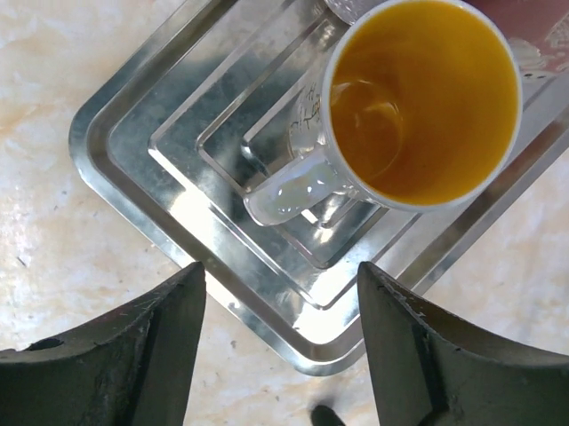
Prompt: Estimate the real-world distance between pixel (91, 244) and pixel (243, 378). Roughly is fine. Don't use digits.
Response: fifteen centimetres

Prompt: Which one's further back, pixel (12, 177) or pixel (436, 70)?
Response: pixel (12, 177)

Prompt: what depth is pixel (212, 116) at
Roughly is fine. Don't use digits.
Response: twenty-six centimetres

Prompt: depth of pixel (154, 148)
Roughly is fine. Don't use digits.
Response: twenty-six centimetres

